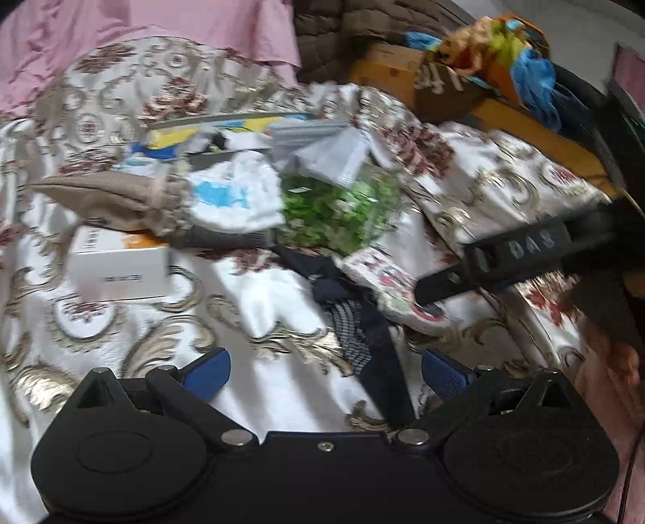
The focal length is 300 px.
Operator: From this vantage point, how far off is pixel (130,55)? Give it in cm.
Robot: I'd estimate 46.3cm.
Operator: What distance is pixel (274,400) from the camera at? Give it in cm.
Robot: Around 16.5cm.
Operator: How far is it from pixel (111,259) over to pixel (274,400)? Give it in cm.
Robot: Approximately 14.9cm.
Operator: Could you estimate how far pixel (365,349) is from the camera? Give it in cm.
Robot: It's 20.5cm away.
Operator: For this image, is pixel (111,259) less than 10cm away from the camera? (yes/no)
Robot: no
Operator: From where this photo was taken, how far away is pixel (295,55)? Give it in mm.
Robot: Around 724mm.
